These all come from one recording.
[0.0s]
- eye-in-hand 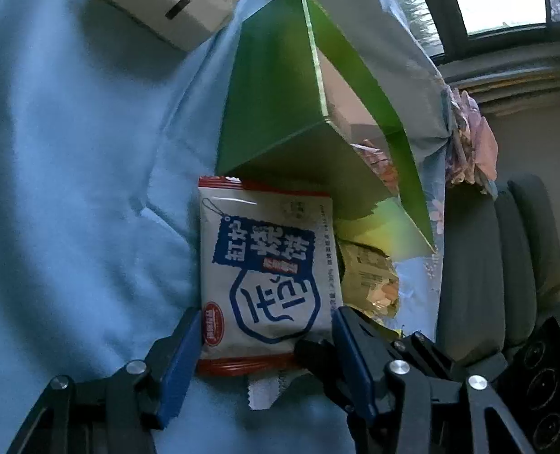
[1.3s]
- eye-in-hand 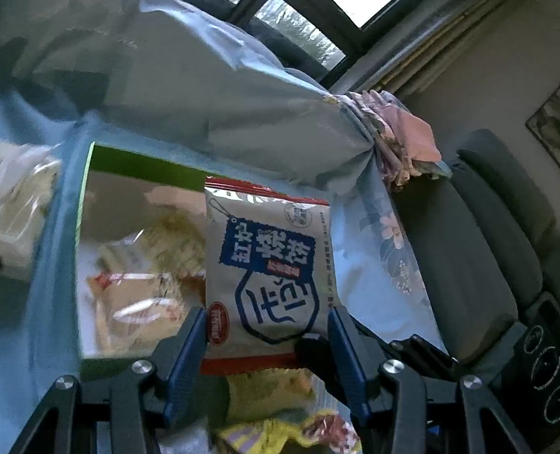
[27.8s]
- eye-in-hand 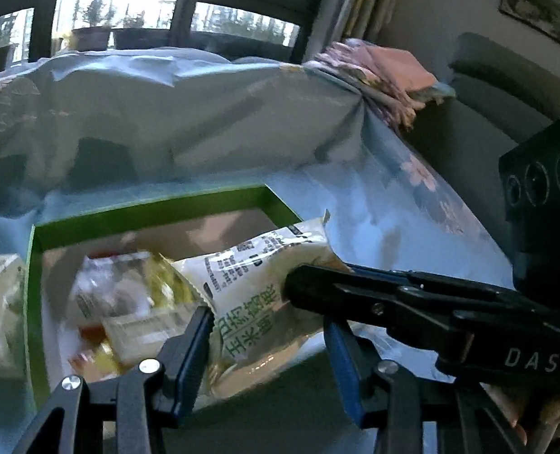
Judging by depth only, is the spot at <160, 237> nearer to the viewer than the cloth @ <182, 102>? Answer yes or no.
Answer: Yes.
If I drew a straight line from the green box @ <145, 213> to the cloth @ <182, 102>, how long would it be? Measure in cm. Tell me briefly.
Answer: Estimated: 27.4 cm.
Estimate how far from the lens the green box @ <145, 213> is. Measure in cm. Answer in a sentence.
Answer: That's 26.1 cm.
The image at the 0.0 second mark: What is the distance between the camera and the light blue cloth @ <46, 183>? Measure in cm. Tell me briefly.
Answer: Depth: 7.8 cm.
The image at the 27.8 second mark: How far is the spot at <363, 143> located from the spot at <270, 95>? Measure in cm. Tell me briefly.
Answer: About 28.9 cm.
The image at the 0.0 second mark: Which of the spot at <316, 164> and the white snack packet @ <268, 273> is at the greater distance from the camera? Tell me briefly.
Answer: The spot at <316, 164>, I'd say.
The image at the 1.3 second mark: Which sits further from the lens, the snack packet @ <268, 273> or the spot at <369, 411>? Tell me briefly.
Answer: the snack packet @ <268, 273>
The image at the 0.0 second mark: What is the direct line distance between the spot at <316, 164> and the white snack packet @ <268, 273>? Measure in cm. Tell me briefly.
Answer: Looks like 7.1 cm.
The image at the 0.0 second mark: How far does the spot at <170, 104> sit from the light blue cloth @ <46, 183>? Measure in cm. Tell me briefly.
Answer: Somewhere around 8.8 cm.
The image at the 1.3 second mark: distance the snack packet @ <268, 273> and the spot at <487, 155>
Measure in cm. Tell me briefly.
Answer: Close to 126.7 cm.
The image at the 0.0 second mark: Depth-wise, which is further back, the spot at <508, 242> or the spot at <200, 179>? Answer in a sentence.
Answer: The spot at <508, 242> is the more distant one.
